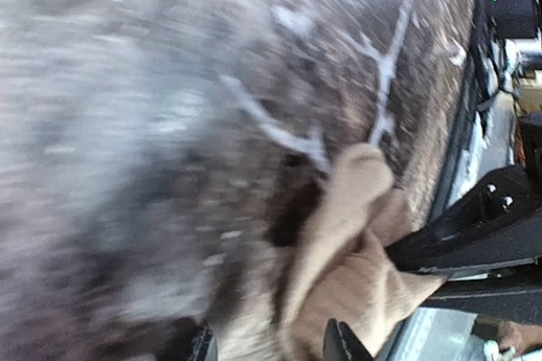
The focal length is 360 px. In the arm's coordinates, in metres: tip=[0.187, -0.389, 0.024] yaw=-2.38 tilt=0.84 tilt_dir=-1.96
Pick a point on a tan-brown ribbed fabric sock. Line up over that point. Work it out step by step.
Tan-brown ribbed fabric sock: pixel (345, 279)
Spot straight below the gripper: (233, 319)
Gap right in the picture ≈ 0.043 m
Gap up in the picture ≈ 0.002 m
Picture right, in the arm's axes = (cos(yaw), sin(yaw)) = (cos(-2.38), sin(-2.38)) = (-0.724, -0.690)
Picture up, in the arm's axes = (-sin(yaw), cos(yaw)) = (0.690, -0.724)
Move = gap right × picture right + gap up × picture up = 0.043 × (-0.724, -0.690) + 0.002 × (0.690, -0.724) = (-0.030, -0.031) m
Target = tip + move = (0.187, -0.389) + (-0.030, -0.031) = (0.157, -0.420) m
Length of the move = √((-0.030)² + (-0.031)²) = 0.043 m
Lined up already (within 0.02 m)? 0.043 ≥ 0.02, so no
